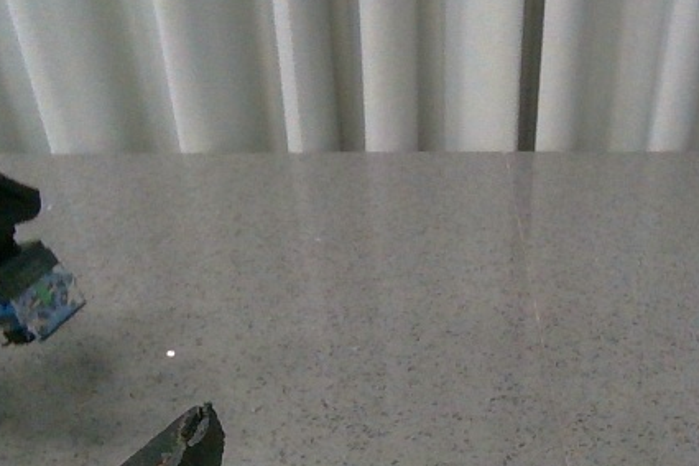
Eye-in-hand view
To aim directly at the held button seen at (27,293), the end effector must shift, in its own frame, down.
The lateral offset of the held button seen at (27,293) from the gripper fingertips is 18.7 centimetres left.
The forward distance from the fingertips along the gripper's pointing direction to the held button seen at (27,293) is 17.9 centimetres.
